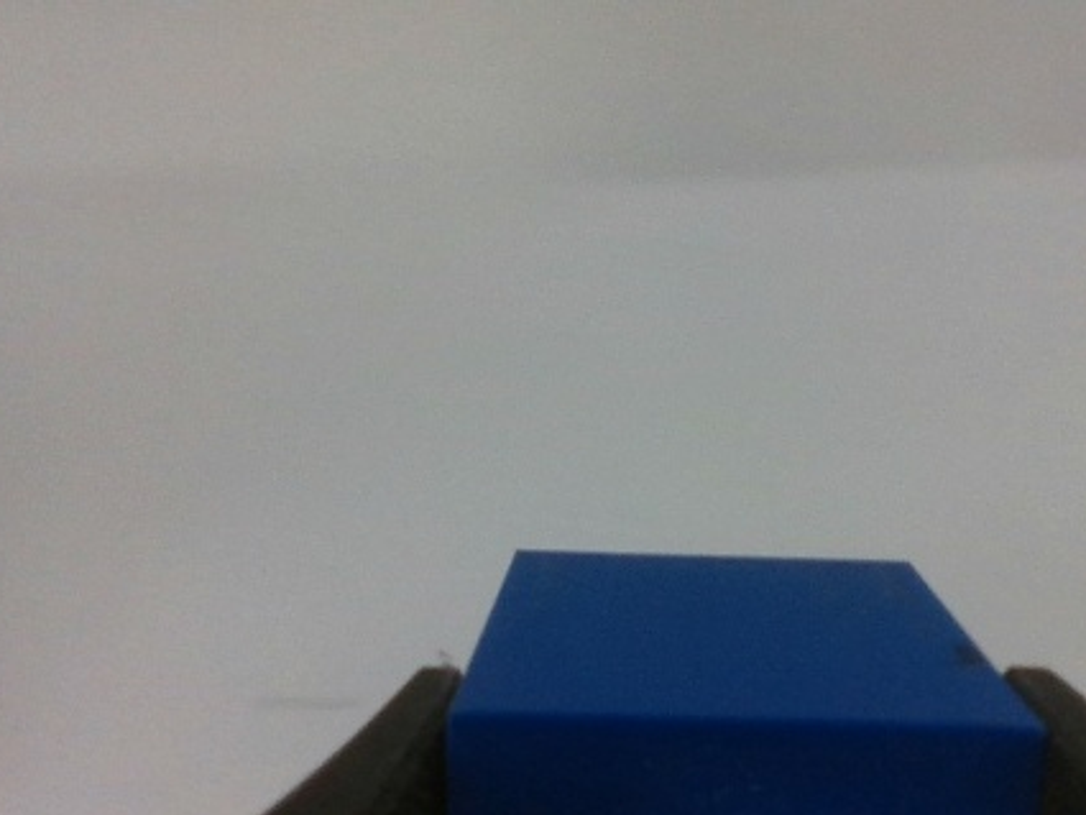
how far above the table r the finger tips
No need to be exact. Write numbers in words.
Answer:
Seventeen centimetres
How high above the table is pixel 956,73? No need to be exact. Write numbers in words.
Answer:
Zero centimetres
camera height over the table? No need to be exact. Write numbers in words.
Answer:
Twenty-nine centimetres
